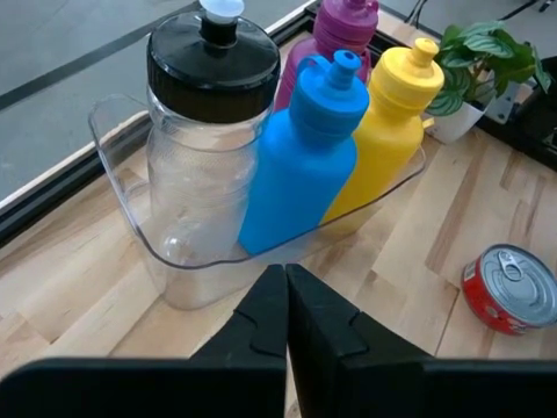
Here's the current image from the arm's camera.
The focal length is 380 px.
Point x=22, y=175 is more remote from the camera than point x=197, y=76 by 1077 mm.
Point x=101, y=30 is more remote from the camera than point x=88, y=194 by 1425 mm.
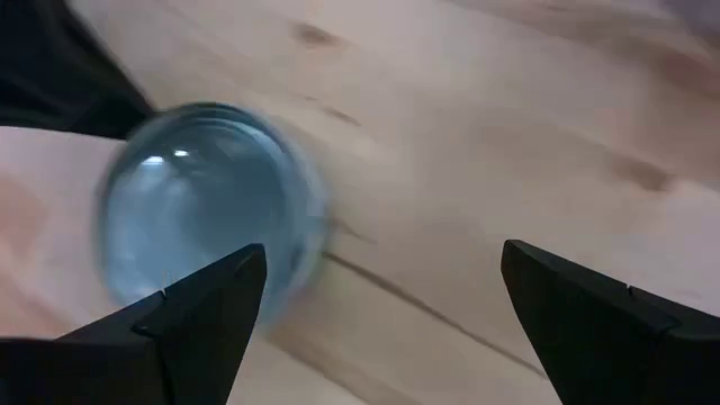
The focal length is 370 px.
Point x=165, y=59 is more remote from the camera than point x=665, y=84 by 42 mm.
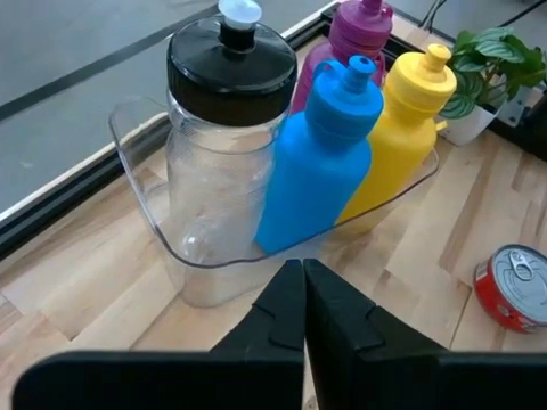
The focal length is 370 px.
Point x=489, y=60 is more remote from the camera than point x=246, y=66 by 244 mm.
